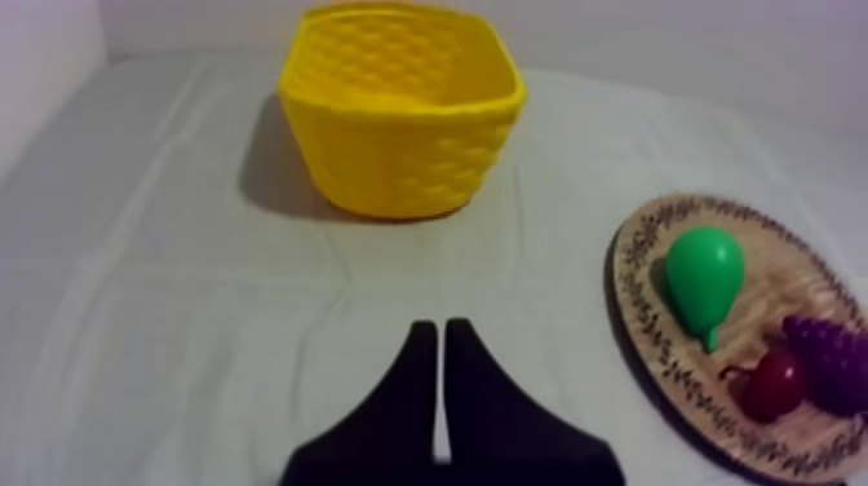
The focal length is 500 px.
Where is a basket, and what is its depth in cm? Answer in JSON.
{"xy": [402, 87], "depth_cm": 54.8}
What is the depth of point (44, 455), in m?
0.23
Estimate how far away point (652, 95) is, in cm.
69.7
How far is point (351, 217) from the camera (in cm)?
42.6
